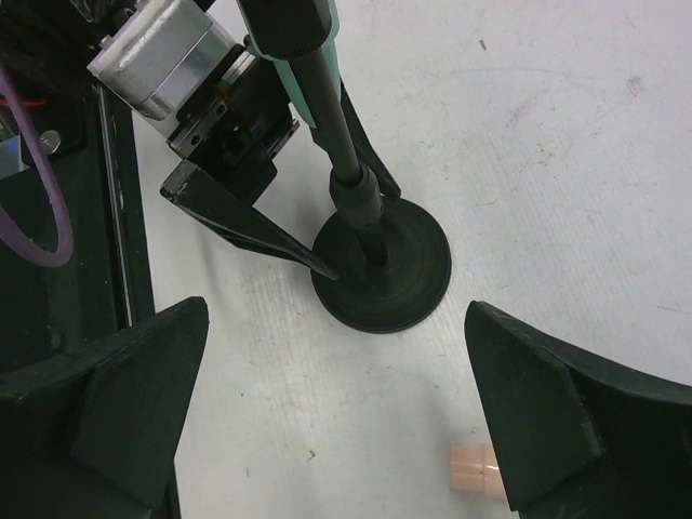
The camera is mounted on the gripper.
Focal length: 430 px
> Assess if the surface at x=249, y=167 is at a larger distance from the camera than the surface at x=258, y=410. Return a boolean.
False
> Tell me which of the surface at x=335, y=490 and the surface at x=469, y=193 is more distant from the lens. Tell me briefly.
The surface at x=469, y=193, it's more distant.
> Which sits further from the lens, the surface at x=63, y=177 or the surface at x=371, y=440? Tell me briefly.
Probably the surface at x=63, y=177.
